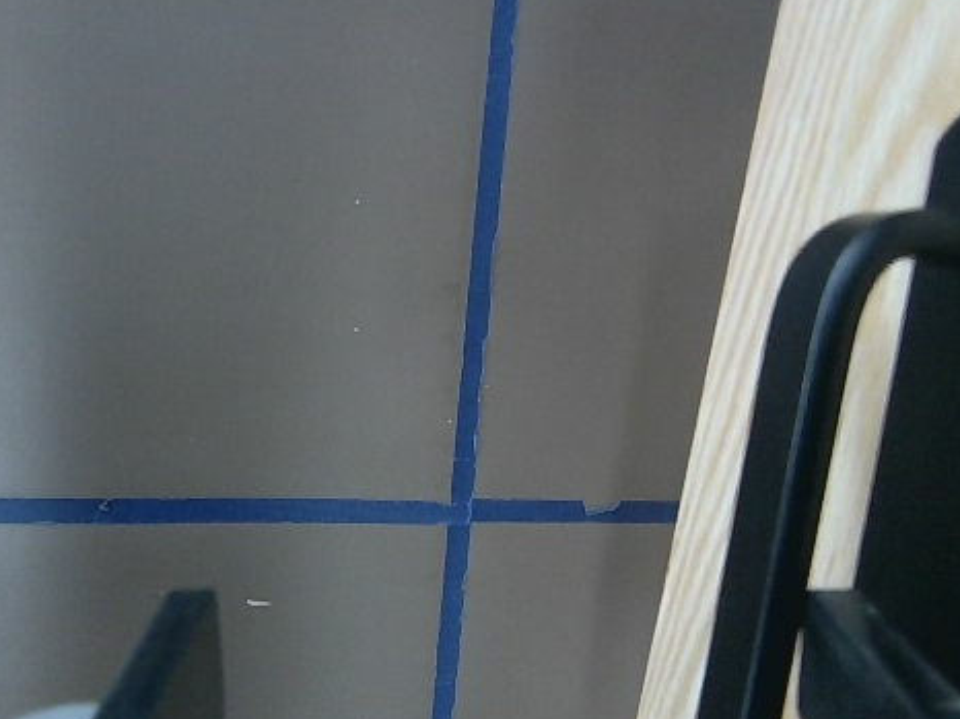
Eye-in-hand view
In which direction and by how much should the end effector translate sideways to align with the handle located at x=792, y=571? Looks like 40 millimeters right.
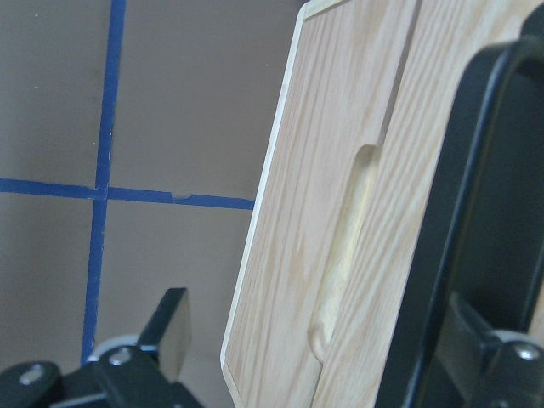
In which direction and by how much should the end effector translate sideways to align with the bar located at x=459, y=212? Looks like 43 millimeters right.
